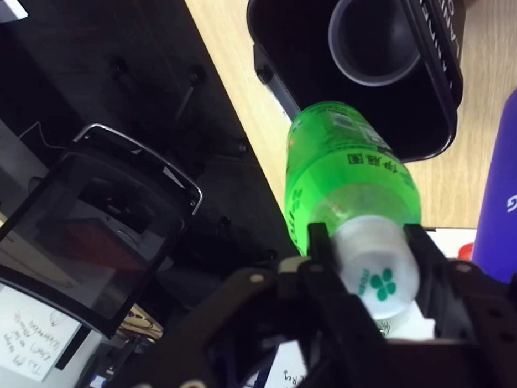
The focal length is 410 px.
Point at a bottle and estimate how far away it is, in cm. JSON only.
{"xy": [350, 189], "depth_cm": 16.9}
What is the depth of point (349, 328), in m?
0.091
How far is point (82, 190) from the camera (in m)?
1.547
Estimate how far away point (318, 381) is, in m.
0.084
